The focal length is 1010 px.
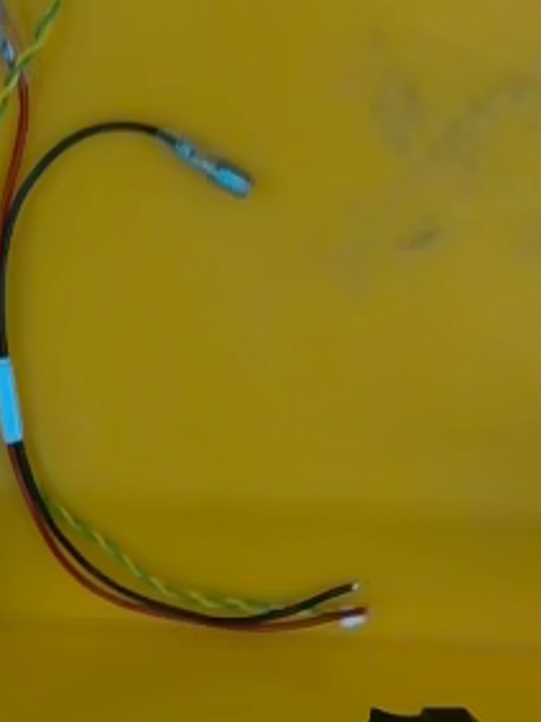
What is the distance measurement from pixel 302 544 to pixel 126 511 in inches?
1.71

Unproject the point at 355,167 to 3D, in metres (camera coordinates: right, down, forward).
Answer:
(0.017, -0.040, 0.206)

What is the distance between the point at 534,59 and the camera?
195mm

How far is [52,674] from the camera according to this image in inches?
10.01

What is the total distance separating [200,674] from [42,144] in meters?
0.137

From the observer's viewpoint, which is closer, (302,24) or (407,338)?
(302,24)

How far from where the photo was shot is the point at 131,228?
21.3 centimetres

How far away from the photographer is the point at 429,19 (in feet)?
0.627

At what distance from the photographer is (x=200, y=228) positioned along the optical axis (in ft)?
0.697

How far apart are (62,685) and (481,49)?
0.176 meters

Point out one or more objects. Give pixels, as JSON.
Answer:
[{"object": "red-and-yellow cable", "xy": [6, 396]}]

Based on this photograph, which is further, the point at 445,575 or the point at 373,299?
the point at 445,575

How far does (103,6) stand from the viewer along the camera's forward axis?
18.9 cm

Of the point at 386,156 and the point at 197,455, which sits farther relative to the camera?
the point at 197,455

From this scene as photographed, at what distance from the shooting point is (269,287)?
21.9 cm

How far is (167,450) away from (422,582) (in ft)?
0.233

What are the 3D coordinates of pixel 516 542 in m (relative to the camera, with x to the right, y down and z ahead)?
(0.057, 0.042, 0.252)

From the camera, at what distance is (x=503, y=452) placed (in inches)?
9.42
